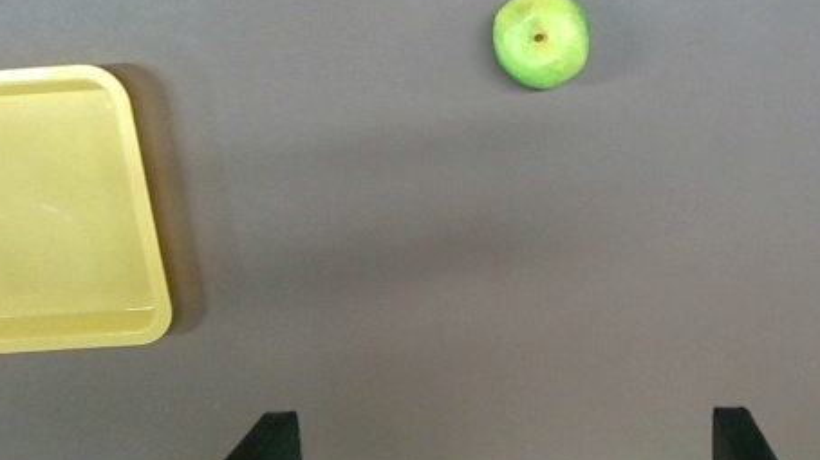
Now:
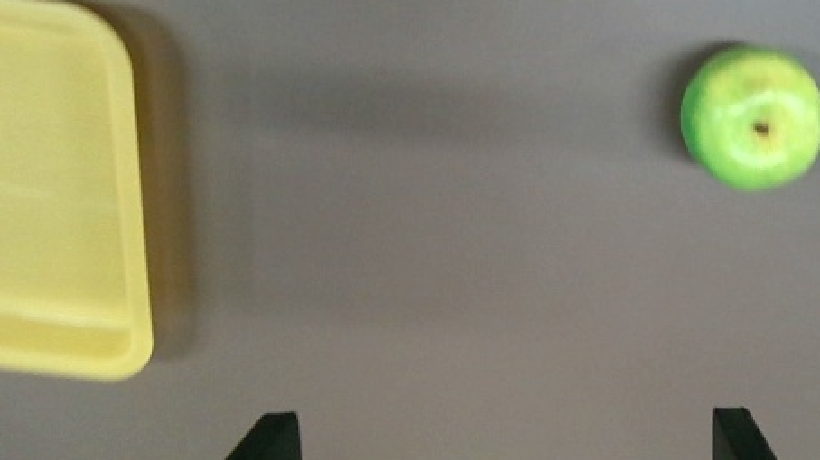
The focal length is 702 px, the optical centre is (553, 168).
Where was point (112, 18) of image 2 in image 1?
[113, 70]
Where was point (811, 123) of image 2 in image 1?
[571, 26]
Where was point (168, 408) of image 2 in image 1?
[194, 376]
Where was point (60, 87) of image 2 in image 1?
[87, 130]
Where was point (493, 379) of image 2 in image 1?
[430, 299]
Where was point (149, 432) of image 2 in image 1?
[182, 400]
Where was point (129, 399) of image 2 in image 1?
[164, 374]
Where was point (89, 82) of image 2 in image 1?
[105, 122]
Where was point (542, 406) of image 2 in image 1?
[473, 315]
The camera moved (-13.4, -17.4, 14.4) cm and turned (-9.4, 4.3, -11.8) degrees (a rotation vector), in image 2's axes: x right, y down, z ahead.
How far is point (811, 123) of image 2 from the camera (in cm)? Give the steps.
Match in image 1: (571, 26)
Lens distortion: small
With the camera's turn undone = (571, 26) rotated by (9.4, -4.3, 11.8) degrees = (560, -97)
Shift in x = 560 - 811 = -251 px
Pixels from centre = 560 - 553 = 7 px
Depth = (focal length × move right - pixels from centre × move ahead) / shift = (702 × (-13.4) - 7 × 14.4) / (-251) = (-9406.8 - 100.8) / (-251) = -9507.6 / (-251) = 37.9 cm
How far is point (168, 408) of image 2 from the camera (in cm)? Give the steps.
Match in image 1: (194, 376)
Lens distortion: small
With the camera's turn undone = (194, 376) rotated by (9.4, -4.3, 11.8) degrees = (111, 179)
Shift in y = 179 - 408 = -229 px
Pixels from centre = 179 - 168 = 11 px
Depth = (focal length × move down - pixels from centre × move ahead) / shift = (702 × (-17.4) - 11 × 14.4) / (-229) = (-12214.8 - 158.4) / (-229) = -12373.2 / (-229) = 54.0 cm
